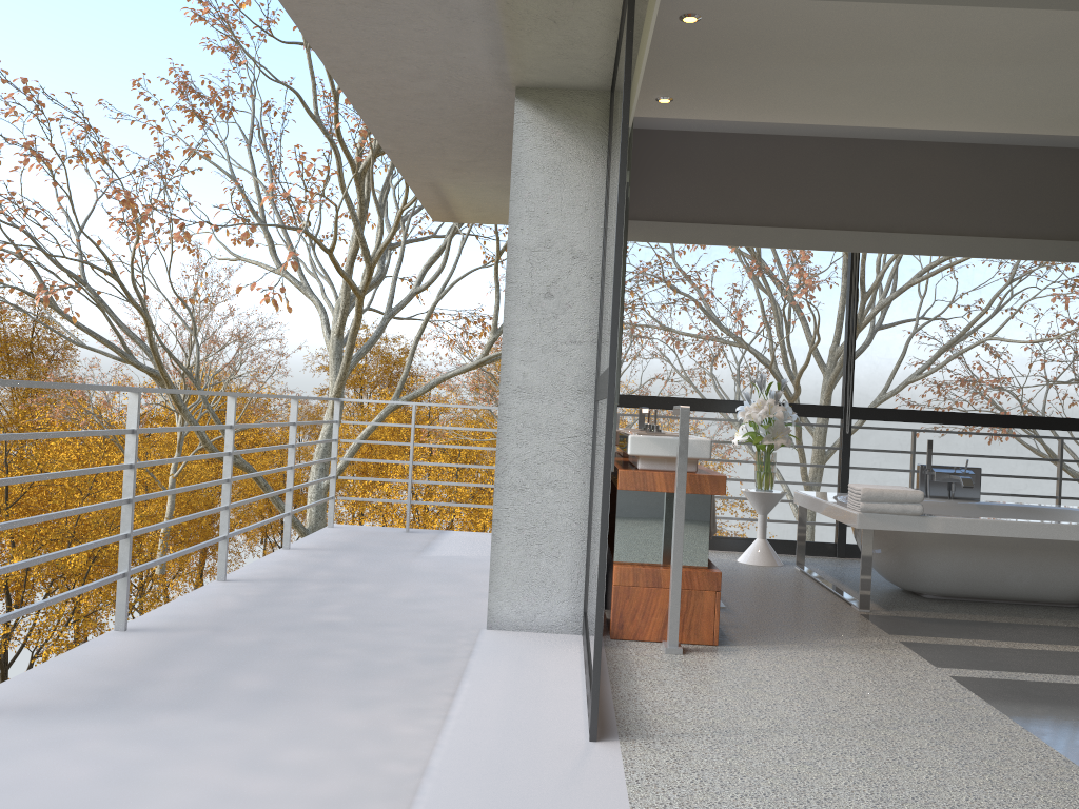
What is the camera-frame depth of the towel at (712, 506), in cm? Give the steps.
Edge pixels: (712, 470), (713, 538)
True size across the view: about 35.6 cm
Size in the image = sqrt((713 - 712)^2 + (538 - 470)^2) = 68 px
Focal length: about 930 px
Distance from the camera = focal length * true size / size in the image = 930 * 35.6 / 68 = 486.9 cm
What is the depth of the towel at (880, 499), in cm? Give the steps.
Edge pixels: (847, 497), (923, 501)
True size across the view: about 39.9 cm
Size in the image = sqrt((923 - 847)^2 + (501 - 497)^2) = 76 px
Distance from the camera = focal length * true size / size in the image = 930 * 39.9 / 76 = 488.2 cm
